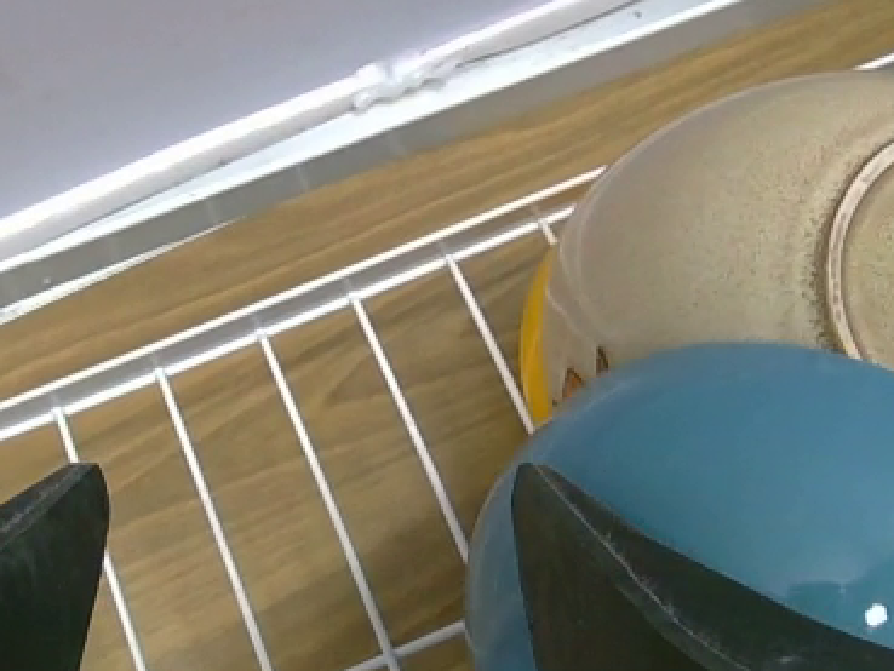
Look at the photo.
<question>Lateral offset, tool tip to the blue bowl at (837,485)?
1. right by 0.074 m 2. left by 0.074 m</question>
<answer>1</answer>
